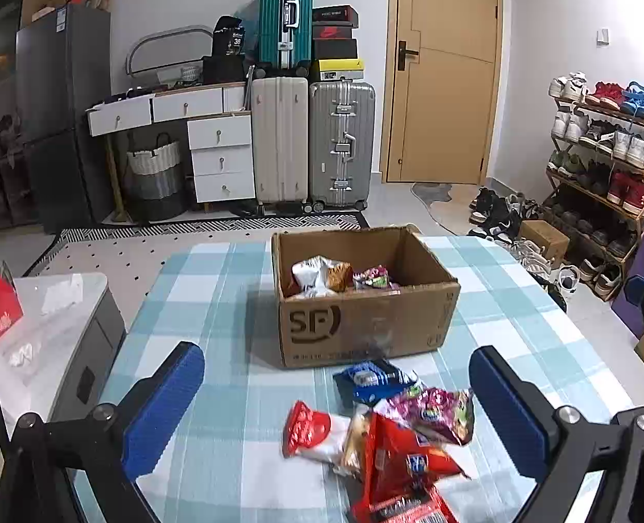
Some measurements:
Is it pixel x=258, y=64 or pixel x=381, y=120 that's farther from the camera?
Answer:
Pixel x=381, y=120
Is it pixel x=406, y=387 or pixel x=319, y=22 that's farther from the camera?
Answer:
Pixel x=319, y=22
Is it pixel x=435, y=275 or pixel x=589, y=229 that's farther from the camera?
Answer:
Pixel x=589, y=229
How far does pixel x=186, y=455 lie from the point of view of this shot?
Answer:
Around 0.29 m
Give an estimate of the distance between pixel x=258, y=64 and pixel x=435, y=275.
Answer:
Around 1.81 m
